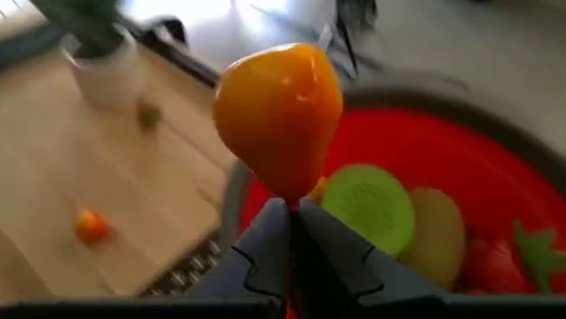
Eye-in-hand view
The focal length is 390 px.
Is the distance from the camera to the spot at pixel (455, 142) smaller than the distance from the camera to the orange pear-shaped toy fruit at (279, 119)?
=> Nope.
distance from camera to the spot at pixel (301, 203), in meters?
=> 0.101 m.
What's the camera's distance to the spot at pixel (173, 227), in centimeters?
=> 42.8 cm.
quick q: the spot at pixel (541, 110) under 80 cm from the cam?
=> Nope.
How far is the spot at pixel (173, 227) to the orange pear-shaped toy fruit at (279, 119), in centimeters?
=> 38.0 cm.
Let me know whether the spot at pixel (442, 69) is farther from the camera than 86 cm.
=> Yep.
